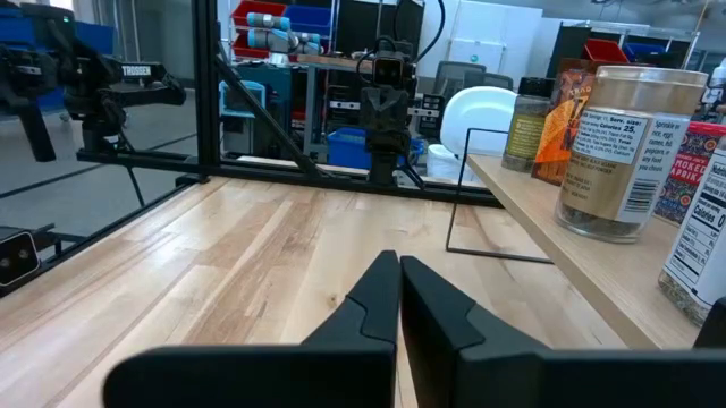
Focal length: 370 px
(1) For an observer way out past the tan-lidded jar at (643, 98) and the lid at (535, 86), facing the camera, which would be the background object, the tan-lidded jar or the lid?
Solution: the tan-lidded jar
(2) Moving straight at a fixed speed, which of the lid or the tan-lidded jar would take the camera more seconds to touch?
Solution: the lid
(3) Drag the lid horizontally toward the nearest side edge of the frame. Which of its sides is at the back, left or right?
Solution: left
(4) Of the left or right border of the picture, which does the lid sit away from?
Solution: left
